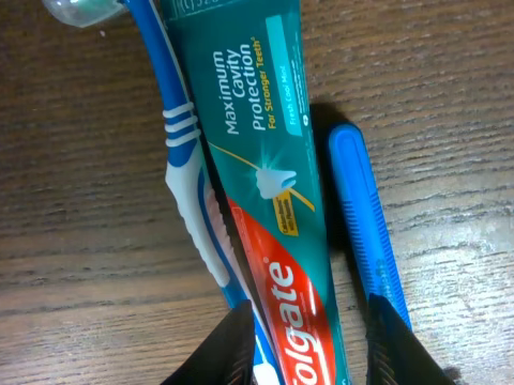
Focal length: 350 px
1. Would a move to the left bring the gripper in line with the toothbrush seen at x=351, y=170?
No.
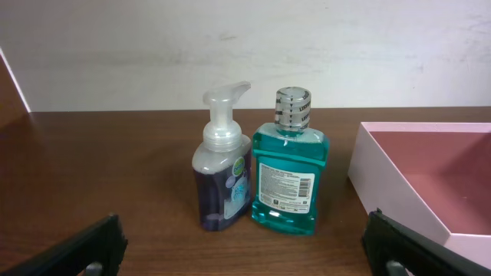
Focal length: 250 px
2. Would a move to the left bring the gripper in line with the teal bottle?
No.
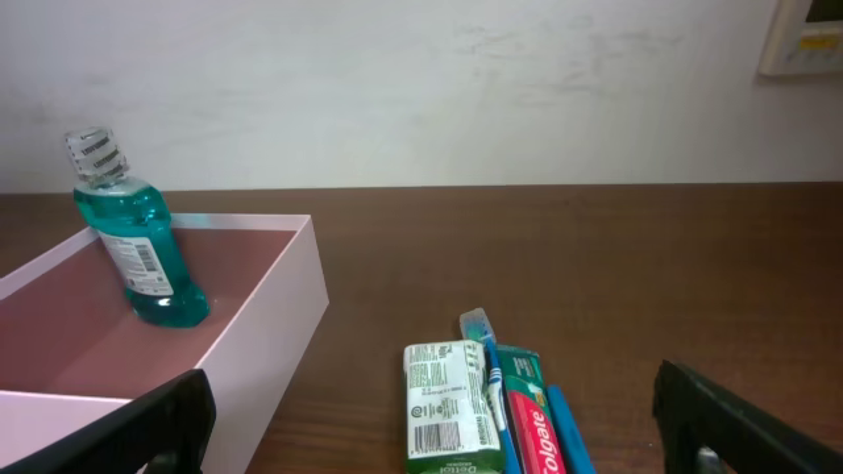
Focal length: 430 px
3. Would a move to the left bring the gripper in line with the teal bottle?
Yes.
